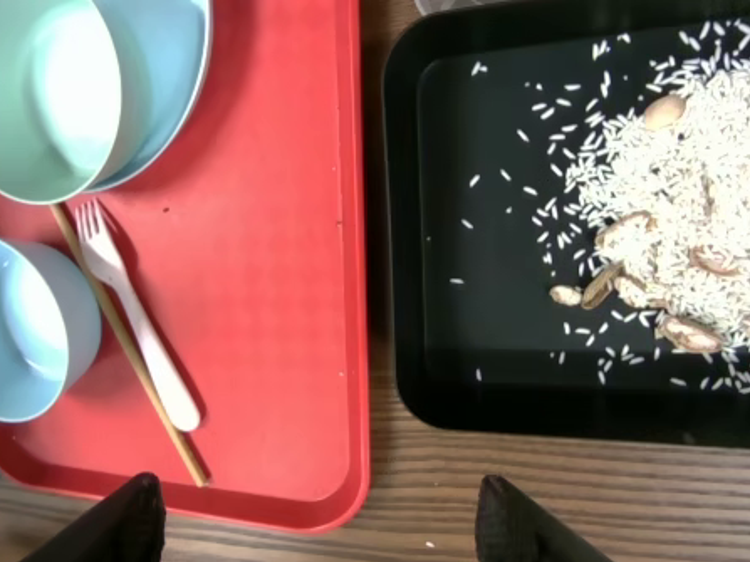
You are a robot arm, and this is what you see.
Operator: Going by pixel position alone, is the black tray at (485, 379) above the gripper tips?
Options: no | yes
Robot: yes
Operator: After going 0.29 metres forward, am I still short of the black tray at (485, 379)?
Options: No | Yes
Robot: No
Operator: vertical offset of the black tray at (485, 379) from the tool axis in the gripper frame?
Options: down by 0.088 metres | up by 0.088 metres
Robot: down by 0.088 metres
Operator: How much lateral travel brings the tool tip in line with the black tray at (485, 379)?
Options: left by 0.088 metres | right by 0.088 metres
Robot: right by 0.088 metres
